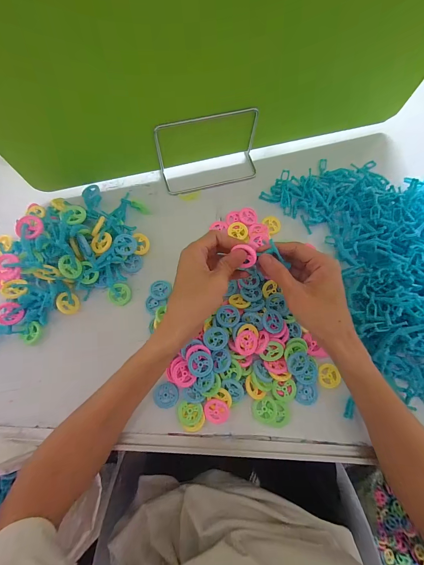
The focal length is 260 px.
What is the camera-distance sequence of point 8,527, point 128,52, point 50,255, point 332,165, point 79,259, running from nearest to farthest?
point 8,527, point 50,255, point 79,259, point 128,52, point 332,165

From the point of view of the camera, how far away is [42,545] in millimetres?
208

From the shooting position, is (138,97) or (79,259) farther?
(138,97)

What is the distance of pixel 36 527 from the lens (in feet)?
0.712

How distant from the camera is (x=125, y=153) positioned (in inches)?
17.51

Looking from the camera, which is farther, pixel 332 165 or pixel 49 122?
pixel 332 165

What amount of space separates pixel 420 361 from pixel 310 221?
0.233m

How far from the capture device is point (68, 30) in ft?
1.140

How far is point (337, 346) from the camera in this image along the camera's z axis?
250mm

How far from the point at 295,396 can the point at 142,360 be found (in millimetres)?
196

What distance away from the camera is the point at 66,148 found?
0.374m

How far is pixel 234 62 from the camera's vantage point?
1.455 feet

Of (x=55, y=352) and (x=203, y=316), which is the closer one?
(x=203, y=316)

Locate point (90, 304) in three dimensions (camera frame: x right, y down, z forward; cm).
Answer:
(-18.1, 3.2, 38.1)

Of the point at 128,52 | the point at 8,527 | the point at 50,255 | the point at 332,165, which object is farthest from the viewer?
the point at 332,165

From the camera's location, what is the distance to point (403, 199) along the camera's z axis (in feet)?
1.231

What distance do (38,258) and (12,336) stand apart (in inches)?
4.49

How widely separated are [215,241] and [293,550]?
0.358 m

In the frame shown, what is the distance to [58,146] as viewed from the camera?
365 mm

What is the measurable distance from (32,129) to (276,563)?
58.5cm

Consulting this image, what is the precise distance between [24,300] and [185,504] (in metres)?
0.331

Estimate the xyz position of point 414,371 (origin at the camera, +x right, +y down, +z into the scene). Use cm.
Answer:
(25.5, 11.3, 32.2)

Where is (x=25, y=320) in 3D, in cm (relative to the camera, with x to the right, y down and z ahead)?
(-23.8, 4.9, 32.5)
